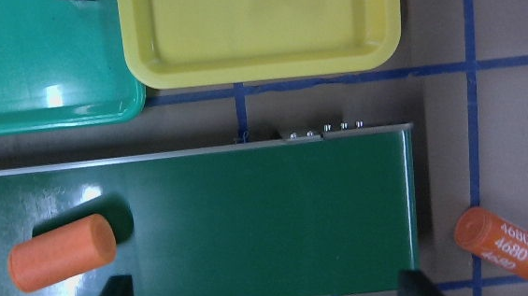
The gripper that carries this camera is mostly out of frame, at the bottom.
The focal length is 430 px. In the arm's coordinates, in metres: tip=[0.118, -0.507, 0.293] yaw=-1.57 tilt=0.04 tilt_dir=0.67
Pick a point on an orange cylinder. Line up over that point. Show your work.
Orange cylinder: at (80, 246)
Spot straight below the gripper: (252, 170)
Offset right in the picture ≈ -0.151 m
Offset up in the picture ≈ -0.062 m
Picture right, in the arm's axes = (cos(yaw), sin(yaw)) = (cos(-1.57), sin(-1.57)) = (0.001, -1.000)
Picture up, in the arm's axes = (-sin(yaw), cos(yaw)) = (1.000, 0.001)
Move = offset right * picture right + offset up * picture up = -0.151 * (0.001, -1.000) + (-0.062) * (1.000, 0.001) = (-0.062, 0.151) m
Goal = tip + move = (0.118, -0.507) + (-0.062, 0.151) = (0.056, -0.356) m
Distance to move = sqrt((-0.062)^2 + 0.151^2) = 0.163 m
Lined up to begin with (within 0.02 m)? 0.163 >= 0.02, so no
